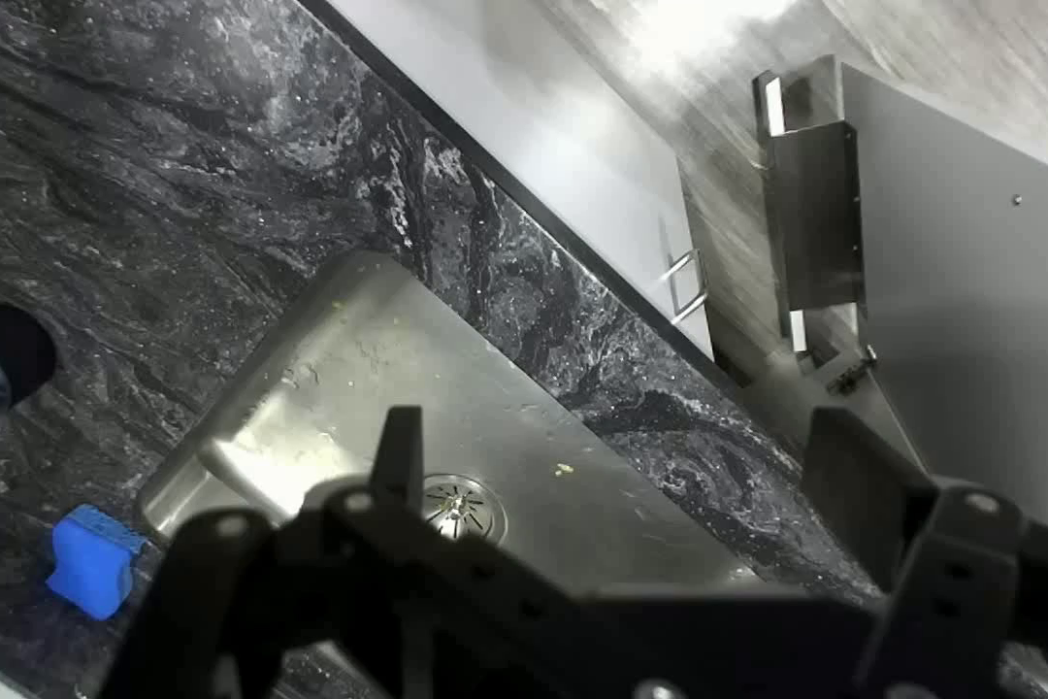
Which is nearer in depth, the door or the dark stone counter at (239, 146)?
Looks like the dark stone counter.

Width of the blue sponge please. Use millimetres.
Probably around 86 millimeters.

